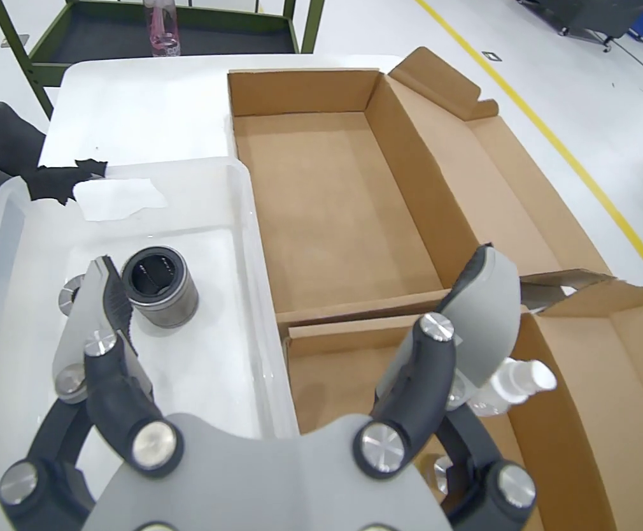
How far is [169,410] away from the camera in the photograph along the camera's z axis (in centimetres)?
25.2

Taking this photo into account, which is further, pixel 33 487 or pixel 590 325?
pixel 590 325

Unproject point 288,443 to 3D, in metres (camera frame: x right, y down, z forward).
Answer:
(-0.007, 0.035, 0.061)

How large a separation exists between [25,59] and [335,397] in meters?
0.917

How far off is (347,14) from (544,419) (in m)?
2.439

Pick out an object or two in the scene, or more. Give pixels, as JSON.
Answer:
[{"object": "clear bin", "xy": [257, 244]}]

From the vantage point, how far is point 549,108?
1.839 metres

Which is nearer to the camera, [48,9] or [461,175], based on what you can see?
[461,175]

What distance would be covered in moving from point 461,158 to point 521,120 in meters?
1.720

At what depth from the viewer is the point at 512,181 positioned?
479 mm

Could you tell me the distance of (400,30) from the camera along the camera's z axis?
1.923m

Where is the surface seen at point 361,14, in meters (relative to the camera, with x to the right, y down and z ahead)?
(0.282, -1.722, 1.939)

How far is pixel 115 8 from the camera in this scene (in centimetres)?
73.4

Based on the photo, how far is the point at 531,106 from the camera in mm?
1797

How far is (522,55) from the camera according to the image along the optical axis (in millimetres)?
2150

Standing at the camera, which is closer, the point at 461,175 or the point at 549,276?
the point at 549,276

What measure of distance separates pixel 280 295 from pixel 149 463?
0.260 metres

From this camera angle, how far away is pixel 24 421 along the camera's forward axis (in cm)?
22.0
